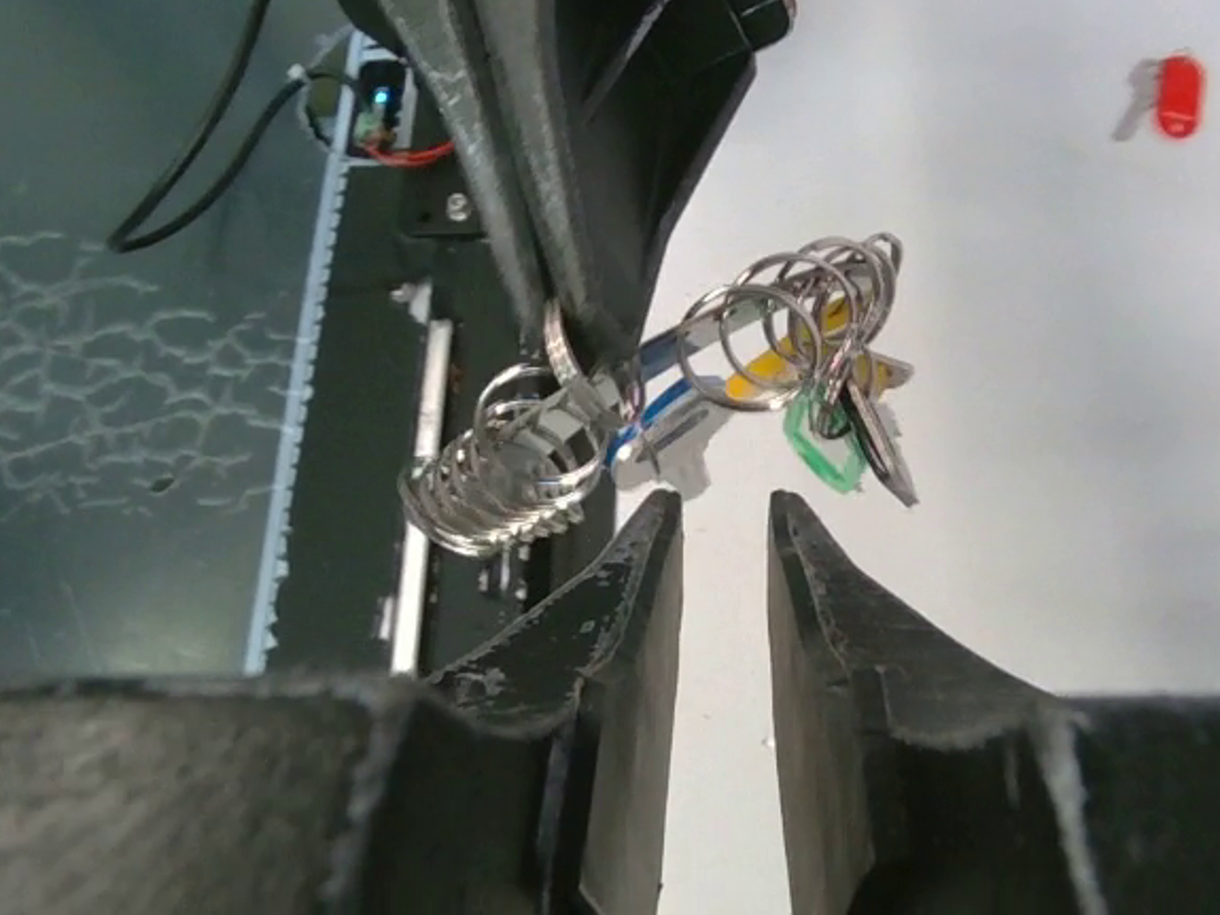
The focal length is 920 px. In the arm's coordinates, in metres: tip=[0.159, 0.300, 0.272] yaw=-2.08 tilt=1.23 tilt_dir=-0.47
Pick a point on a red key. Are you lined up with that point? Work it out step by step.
Red key: at (1184, 77)
Where the gripper would land if lowered vertically: (790, 641)
Gap right in the image ≈ 0.211 m
Gap up in the image ≈ 0.277 m
Image right, in the arm's axes = (cos(yaw), sin(yaw)) = (cos(-2.08), sin(-2.08)) = (-0.487, -0.873)
Image up, in the arm's axes = (-sin(yaw), cos(yaw)) = (0.873, -0.487)
Move = gap right · image right + gap up · image up = 0.211 · (-0.487, -0.873) + 0.277 · (0.873, -0.487) = (0.139, -0.319) m
Target = tip + move = (0.159, 0.300) + (0.139, -0.319) = (0.298, -0.019) m
Distance to move = √(0.139² + (-0.319)²) = 0.348 m
Lined up (within 0.02 m)? 0.348 ≥ 0.02, so no
